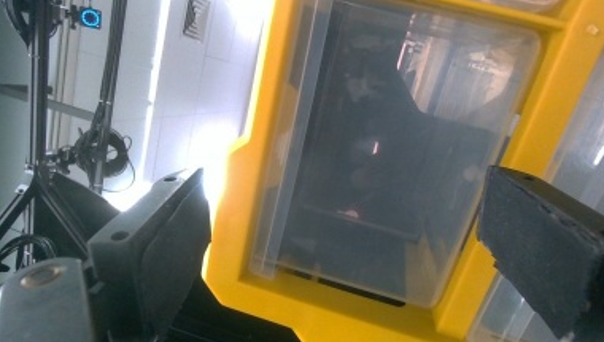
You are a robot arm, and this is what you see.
* **measured depth of point (436,61) (inches):** 5
* **closest to lens, point (185,69) or point (428,124):** point (428,124)
* **distance between point (108,11) and point (436,61) (inches):** 83
* **foreground pick, point (291,11) vs point (108,11):** point (291,11)
* **depth at point (30,217) (inches):** 56
* **point (353,129) distance from lens (inches):** 5
